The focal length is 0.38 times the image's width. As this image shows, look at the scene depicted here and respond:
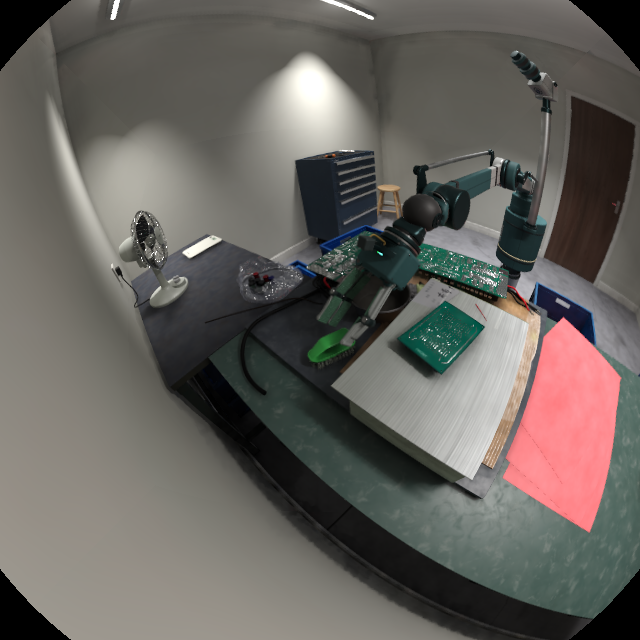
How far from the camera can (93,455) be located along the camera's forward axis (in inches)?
5.29

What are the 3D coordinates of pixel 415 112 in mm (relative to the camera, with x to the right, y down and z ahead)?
(1174, -2551, 2075)

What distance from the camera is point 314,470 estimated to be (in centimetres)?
40.7

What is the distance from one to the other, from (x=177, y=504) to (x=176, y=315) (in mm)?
767

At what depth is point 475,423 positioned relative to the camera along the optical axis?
0.317 m

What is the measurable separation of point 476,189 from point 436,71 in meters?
2.730

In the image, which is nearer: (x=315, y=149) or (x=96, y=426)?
(x=96, y=426)

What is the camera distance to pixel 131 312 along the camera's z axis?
803 millimetres

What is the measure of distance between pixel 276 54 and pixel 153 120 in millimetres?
1267

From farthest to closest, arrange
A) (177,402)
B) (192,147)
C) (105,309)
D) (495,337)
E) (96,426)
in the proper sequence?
(192,147), (177,402), (105,309), (495,337), (96,426)

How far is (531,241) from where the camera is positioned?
3.270ft

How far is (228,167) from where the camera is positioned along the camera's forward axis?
160.9 centimetres

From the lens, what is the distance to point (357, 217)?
7.469 feet

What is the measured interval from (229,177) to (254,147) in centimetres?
35.4

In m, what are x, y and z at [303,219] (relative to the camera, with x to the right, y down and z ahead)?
(-0.174, -1.062, 2.432)

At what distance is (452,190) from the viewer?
429mm

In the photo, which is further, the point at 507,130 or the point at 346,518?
the point at 507,130

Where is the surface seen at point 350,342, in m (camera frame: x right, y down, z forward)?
(0.064, 0.047, 0.506)

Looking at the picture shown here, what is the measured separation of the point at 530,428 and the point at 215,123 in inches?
93.04

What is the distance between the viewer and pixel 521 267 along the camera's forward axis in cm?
113.0

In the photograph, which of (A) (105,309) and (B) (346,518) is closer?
(A) (105,309)

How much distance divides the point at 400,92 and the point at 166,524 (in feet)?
12.264

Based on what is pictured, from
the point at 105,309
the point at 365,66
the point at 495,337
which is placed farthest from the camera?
the point at 365,66
